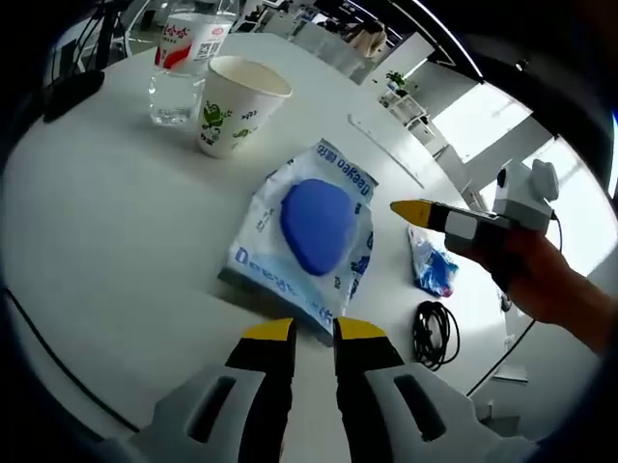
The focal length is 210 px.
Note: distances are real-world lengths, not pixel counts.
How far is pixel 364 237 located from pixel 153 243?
20.1cm

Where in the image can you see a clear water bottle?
(183, 58)

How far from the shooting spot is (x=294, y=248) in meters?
0.16

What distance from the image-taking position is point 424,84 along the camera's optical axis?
151.60 inches

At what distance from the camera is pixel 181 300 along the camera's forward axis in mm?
103

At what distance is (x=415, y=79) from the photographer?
3904 mm

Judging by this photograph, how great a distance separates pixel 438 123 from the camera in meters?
3.30

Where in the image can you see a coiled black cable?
[435, 333]

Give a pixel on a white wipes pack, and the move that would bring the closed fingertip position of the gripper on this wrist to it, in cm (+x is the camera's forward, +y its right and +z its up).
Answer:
[315, 227], offset (5.9, 0.3, 5.3)

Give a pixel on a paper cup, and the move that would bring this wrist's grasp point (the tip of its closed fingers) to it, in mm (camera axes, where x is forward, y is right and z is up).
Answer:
(238, 106), offset (-4, -53, 139)

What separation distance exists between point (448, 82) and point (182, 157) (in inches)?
229.46

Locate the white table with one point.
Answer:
(116, 241)

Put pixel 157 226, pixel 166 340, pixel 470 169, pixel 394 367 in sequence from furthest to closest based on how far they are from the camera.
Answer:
pixel 470 169
pixel 157 226
pixel 166 340
pixel 394 367

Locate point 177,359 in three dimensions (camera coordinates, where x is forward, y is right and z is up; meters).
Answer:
(0.083, -0.083, -0.078)

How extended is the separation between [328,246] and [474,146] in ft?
12.41

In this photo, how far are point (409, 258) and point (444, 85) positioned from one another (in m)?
5.62

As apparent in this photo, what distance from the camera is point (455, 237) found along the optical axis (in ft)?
0.54

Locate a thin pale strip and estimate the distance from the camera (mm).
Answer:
(386,149), 454 mm

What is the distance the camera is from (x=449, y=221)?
167 millimetres

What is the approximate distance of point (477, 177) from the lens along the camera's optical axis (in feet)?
7.33

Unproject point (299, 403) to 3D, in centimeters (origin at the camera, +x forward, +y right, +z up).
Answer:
(10.9, -1.1, -12.8)

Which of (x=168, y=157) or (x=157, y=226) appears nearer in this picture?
(x=157, y=226)

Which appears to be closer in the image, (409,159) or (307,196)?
(307,196)
